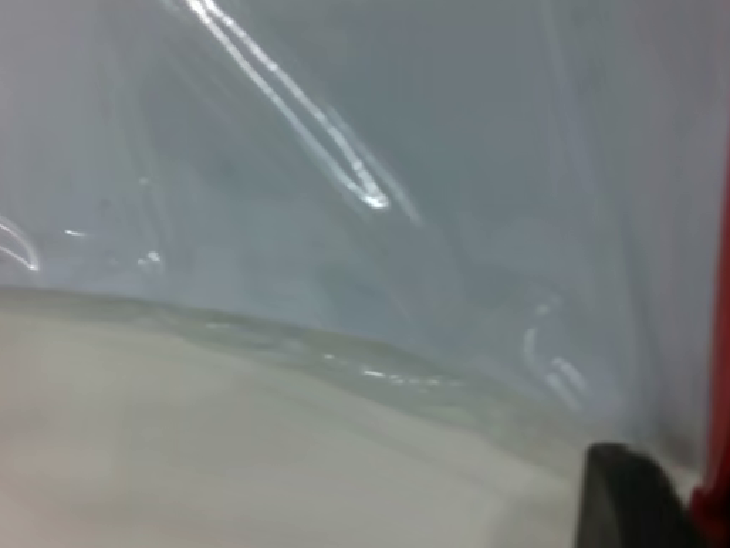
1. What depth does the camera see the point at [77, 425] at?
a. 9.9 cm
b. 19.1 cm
b. 19.1 cm
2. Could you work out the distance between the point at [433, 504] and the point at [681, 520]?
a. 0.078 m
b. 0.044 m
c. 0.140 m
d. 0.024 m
a. 0.078 m
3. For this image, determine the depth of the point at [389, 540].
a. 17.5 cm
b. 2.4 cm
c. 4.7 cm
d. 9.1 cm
a. 17.5 cm
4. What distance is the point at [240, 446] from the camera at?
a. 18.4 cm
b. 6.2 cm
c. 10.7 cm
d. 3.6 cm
a. 18.4 cm
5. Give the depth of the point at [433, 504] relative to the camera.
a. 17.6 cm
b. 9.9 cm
a. 17.6 cm
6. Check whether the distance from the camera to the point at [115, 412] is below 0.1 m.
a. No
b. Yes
a. No
